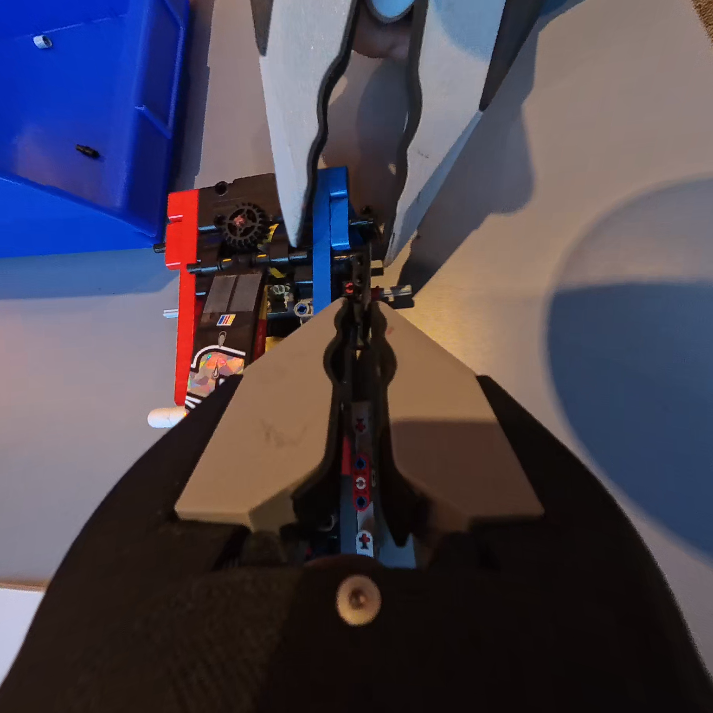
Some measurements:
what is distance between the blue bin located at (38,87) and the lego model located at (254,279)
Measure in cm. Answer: Approximately 28.9 cm.
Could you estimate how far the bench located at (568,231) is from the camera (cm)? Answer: Around 18.4 cm.
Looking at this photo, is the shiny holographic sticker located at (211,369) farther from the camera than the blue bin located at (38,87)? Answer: No.
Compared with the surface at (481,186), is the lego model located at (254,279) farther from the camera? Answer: No.
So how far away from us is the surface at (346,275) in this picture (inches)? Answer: 6.6 in, roughly.
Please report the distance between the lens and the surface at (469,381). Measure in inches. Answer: It's about 3.7 in away.
